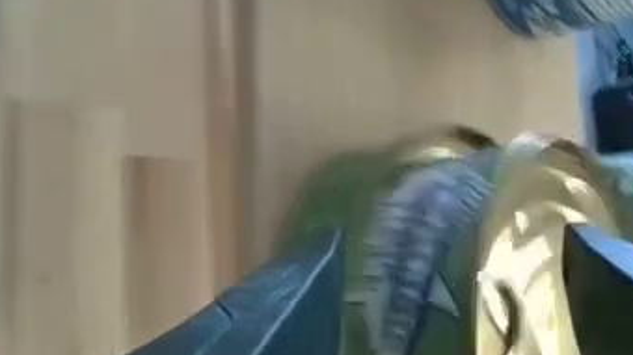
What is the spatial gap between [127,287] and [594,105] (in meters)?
2.784

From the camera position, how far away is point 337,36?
0.183 m

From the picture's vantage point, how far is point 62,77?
0.275 metres

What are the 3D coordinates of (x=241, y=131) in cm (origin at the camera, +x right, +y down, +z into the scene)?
(-2.0, -1.3, 16.8)

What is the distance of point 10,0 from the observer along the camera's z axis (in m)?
0.264

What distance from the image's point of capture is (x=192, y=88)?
1.032 ft

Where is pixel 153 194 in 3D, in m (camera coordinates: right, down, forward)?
(-0.075, 0.007, 0.297)

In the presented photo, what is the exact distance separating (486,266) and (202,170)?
0.210 m

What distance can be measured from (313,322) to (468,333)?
2.09 inches

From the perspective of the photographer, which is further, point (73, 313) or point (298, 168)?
point (73, 313)

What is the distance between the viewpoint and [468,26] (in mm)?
231

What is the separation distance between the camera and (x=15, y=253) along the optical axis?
0.257 metres

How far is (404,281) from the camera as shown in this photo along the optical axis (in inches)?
5.20

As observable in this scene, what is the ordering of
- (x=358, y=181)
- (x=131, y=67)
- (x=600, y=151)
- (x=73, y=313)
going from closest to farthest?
(x=358, y=181) < (x=73, y=313) < (x=131, y=67) < (x=600, y=151)

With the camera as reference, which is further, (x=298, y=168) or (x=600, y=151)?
(x=600, y=151)

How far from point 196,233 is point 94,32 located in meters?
0.104

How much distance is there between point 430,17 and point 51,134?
165 mm

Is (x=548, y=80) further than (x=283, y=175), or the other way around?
(x=548, y=80)

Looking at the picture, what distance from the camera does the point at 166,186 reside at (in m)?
0.301

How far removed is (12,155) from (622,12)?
0.254 m

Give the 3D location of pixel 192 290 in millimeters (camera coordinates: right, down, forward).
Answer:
(-58, 54, 305)

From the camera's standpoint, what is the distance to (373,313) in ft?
0.442

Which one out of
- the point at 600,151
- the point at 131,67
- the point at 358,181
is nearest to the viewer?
the point at 358,181
